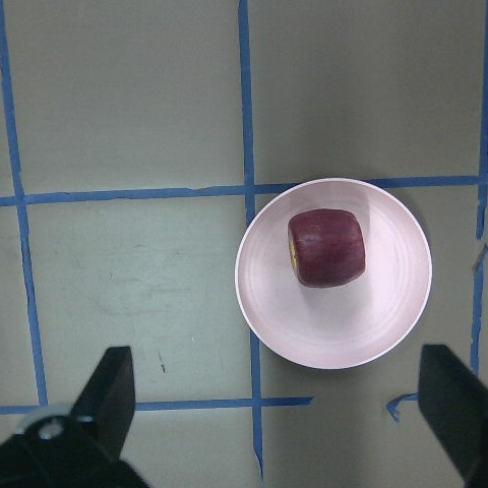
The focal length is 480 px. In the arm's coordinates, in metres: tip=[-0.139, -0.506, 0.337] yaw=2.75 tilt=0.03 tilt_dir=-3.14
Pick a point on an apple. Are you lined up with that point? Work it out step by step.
Apple: pixel (327, 247)
Going straight down, the gripper lands at: (251, 220)
Gap right in the picture ≈ 0.063 m
Gap up in the picture ≈ -0.015 m
Picture right, in the arm's axes = (cos(yaw), sin(yaw)) = (cos(2.75), sin(2.75)) = (-0.924, 0.382)
Picture up, in the arm's axes = (-sin(yaw), cos(yaw)) = (-0.382, -0.924)
Move = gap right × picture right + gap up × picture up = 0.063 × (-0.924, 0.382) + (-0.015) × (-0.382, -0.924) = (-0.052, 0.038) m
Goal = tip + move = (-0.139, -0.506) + (-0.052, 0.038) = (-0.191, -0.468) m
Distance to move = √((-0.052)² + 0.038²) = 0.064 m
Lined up (within 0.02 m)? 0.064 ≥ 0.02, so no
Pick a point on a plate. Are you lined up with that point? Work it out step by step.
Plate: pixel (333, 325)
Going straight down, the gripper lands at: (251, 220)
Gap right in the picture ≈ 0.085 m
Gap up in the picture ≈ -0.115 m
Picture right, in the arm's axes = (cos(yaw), sin(yaw)) = (cos(2.75), sin(2.75)) = (-0.924, 0.382)
Picture up, in the arm's axes = (-sin(yaw), cos(yaw)) = (-0.382, -0.924)
Move = gap right × picture right + gap up × picture up = 0.085 × (-0.924, 0.382) + (-0.115) × (-0.382, -0.924) = (-0.035, 0.139) m
Goal = tip + move = (-0.139, -0.506) + (-0.035, 0.139) = (-0.174, -0.367) m
Distance to move = √((-0.035)² + 0.139²) = 0.143 m
Lined up (within 0.02 m)? 0.143 ≥ 0.02, so no
